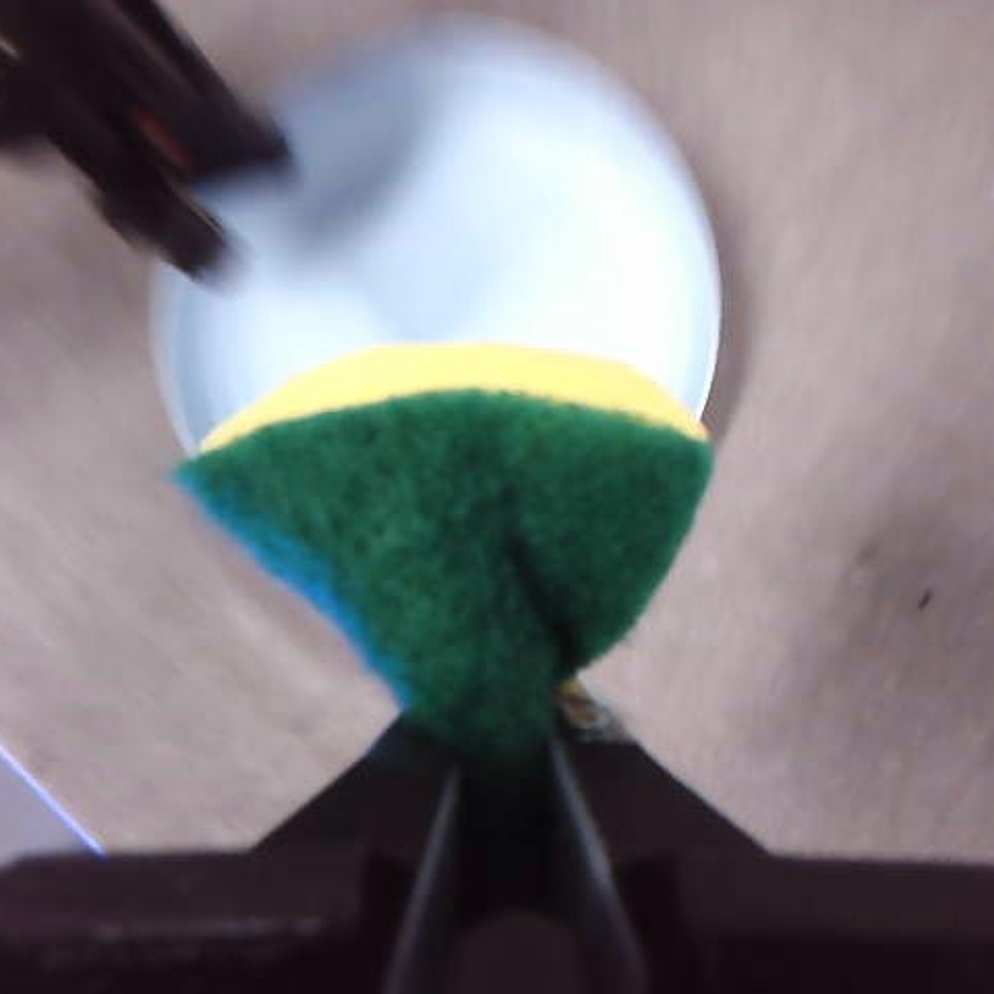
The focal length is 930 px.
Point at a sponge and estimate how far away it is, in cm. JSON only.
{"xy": [479, 506], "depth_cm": 9.6}
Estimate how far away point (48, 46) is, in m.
0.252
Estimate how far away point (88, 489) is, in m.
0.375
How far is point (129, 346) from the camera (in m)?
0.389
